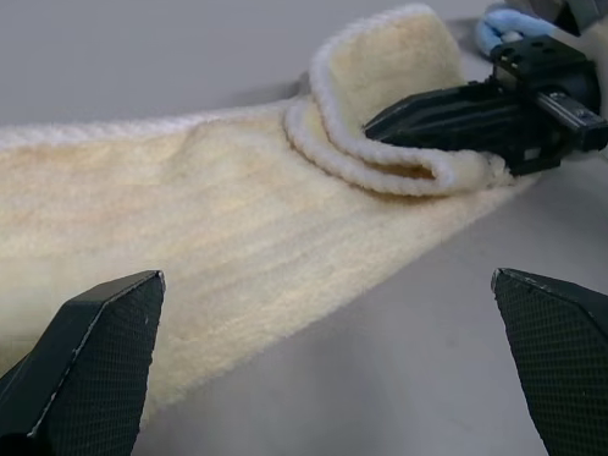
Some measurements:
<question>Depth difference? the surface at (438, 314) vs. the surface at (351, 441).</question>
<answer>around 4.4 cm</answer>
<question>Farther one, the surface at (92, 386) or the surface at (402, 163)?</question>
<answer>the surface at (402, 163)</answer>
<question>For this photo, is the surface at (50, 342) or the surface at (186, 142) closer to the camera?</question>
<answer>the surface at (50, 342)</answer>
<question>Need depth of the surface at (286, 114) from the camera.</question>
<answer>around 23.9 cm</answer>
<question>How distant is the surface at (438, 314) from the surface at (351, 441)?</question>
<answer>around 6.3 cm</answer>
